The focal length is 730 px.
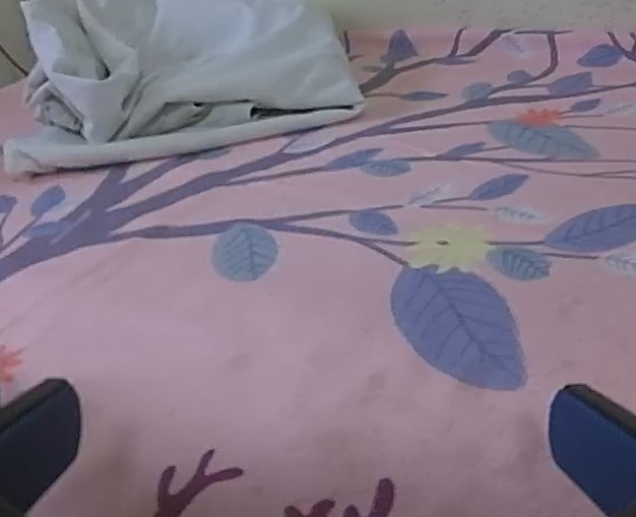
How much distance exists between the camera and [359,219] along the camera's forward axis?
0.985 feet

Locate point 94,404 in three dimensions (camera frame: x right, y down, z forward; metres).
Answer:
(-0.073, 0.048, 0.229)

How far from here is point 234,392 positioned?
223 millimetres

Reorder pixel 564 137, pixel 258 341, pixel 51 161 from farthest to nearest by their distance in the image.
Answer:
pixel 51 161 → pixel 564 137 → pixel 258 341

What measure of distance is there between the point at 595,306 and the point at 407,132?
178 mm

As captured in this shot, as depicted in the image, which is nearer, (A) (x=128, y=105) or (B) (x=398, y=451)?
(B) (x=398, y=451)

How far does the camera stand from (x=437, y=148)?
35.0cm

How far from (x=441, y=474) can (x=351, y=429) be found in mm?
31

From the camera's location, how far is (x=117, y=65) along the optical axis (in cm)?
43.7

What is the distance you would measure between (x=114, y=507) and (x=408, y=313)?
0.112m

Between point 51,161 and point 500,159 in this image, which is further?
point 51,161

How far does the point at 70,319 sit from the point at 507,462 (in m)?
0.175

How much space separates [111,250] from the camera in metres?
0.317

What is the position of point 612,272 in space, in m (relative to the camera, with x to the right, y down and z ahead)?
(0.100, 0.006, 0.236)

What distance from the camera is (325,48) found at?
42.2 centimetres

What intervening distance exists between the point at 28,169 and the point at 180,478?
272 mm

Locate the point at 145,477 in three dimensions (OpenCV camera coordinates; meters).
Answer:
(-0.049, 0.062, 0.198)

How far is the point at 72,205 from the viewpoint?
369 millimetres

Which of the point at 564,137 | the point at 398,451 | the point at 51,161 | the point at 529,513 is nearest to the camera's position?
the point at 529,513

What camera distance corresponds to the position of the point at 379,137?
0.373m

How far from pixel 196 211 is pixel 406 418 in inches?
6.74

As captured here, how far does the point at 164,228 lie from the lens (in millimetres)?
325

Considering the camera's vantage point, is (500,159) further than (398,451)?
Yes
